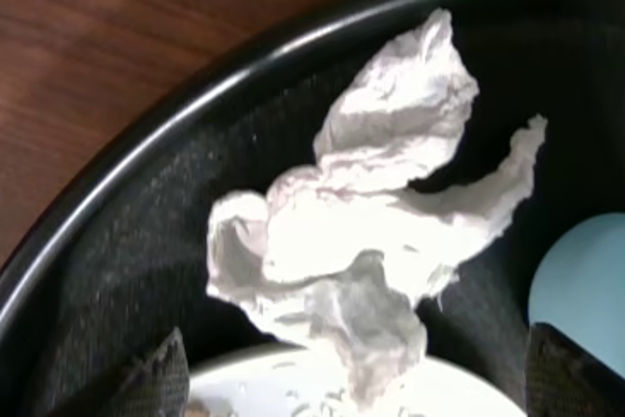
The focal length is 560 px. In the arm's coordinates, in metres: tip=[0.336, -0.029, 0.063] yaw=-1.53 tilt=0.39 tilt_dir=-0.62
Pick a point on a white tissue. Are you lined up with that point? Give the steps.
White tissue: pixel (330, 252)
Spot straight below the gripper: (306, 253)
Offset right in the picture ≈ 0.007 m
Offset up in the picture ≈ 0.000 m
Picture right, in the arm's axes = (cos(yaw), sin(yaw)) = (cos(-1.53), sin(-1.53)) = (0.041, -0.999)
Picture up, in the arm's axes = (-sin(yaw), cos(yaw)) = (0.999, 0.041)
Move = offset right · picture right + offset up · picture up = 0.007 · (0.041, -0.999) + 0.000 · (0.999, 0.041) = (0.000, -0.007) m
Goal = tip + move = (0.336, -0.029) + (0.000, -0.007) = (0.336, -0.036) m
Distance to move = √(0.000² + (-0.007)²) = 0.007 m
Lined up (within 0.02 m)? 0.007 < 0.02, so yes
